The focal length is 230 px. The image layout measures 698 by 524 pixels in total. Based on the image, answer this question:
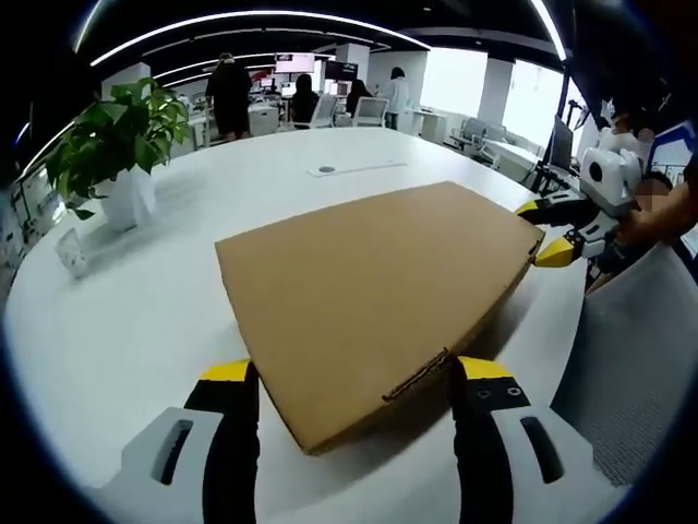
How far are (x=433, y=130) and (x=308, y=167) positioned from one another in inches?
183.96

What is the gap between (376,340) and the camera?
10.0cm

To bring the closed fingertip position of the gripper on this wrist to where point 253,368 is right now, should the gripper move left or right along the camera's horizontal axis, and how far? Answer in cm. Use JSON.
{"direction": "left", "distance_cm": 4.9}

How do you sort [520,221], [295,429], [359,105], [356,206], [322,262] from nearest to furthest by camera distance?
[295,429]
[322,262]
[356,206]
[520,221]
[359,105]

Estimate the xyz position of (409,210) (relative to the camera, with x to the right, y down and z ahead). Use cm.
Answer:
(4.6, -4.3, 19.4)

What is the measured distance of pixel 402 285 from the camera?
0.126 metres

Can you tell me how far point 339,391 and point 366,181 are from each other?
0.467 m

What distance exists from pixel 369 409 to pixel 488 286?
0.103m

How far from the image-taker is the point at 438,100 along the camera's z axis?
4281mm

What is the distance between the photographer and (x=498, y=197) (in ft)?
1.767

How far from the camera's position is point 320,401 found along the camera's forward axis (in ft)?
0.257

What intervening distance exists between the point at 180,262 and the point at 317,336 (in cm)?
28.3

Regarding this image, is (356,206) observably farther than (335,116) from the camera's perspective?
No

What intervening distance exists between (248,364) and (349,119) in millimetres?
3273

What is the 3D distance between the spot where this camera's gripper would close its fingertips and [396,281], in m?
0.046

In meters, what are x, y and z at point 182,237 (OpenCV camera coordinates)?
(-0.285, -0.037, 0.299)

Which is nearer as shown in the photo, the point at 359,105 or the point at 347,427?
the point at 347,427

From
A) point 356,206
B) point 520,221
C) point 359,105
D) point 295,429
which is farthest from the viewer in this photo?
point 359,105

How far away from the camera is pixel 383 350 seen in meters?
0.096

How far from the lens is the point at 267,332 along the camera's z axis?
0.100 metres

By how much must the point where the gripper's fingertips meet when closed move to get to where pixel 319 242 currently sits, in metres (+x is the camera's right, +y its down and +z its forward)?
(-0.022, -0.062, 0.028)

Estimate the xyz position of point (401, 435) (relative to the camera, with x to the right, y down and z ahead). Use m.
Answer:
(0.036, 0.139, 0.142)

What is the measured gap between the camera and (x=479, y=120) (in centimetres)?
336.2

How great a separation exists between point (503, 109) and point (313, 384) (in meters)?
5.432

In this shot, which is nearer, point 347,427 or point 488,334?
point 347,427

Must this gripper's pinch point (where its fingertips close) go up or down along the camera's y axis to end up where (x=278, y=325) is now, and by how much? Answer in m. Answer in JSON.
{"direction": "up", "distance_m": 0.019}

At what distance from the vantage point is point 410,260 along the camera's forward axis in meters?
0.143
